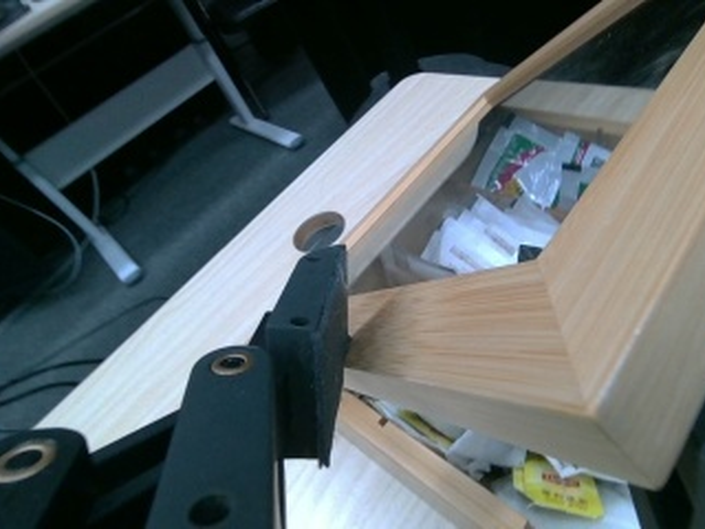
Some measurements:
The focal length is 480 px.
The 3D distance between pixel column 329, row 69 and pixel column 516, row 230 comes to 165.8 centimetres.
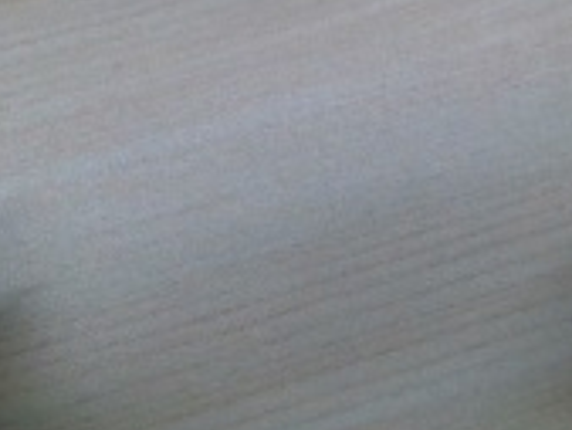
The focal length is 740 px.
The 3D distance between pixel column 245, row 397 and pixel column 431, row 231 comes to 3.7 centimetres.
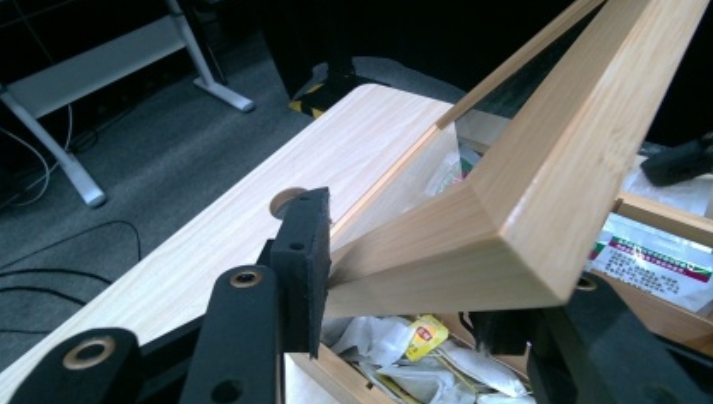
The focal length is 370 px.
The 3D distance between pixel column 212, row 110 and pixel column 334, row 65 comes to 67.7 centimetres.
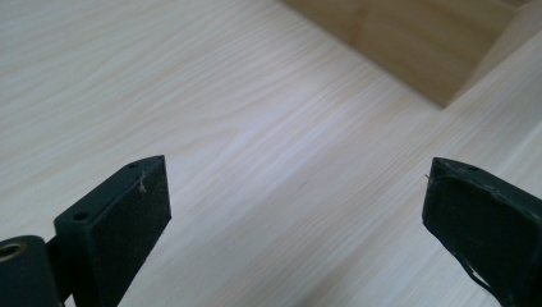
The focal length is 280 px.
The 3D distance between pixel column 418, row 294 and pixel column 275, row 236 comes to 7.6 centimetres.
